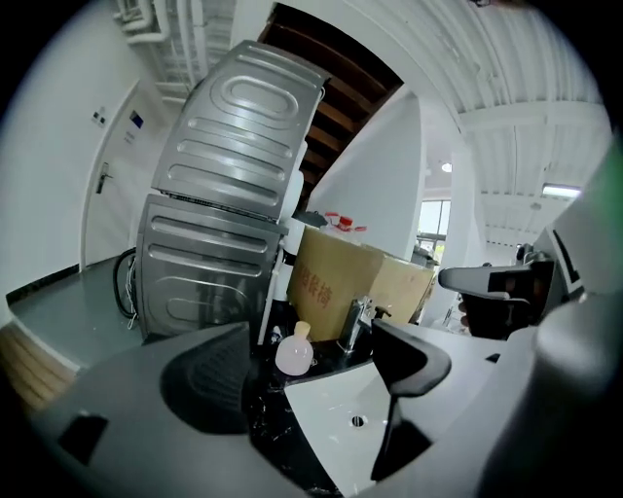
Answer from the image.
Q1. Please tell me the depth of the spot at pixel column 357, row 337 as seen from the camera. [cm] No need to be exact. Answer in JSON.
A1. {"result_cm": 35}

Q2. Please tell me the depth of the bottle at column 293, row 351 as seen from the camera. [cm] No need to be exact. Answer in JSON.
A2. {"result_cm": 25}

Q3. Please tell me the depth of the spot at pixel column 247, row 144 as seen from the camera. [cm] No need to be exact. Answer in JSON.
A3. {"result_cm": 42}

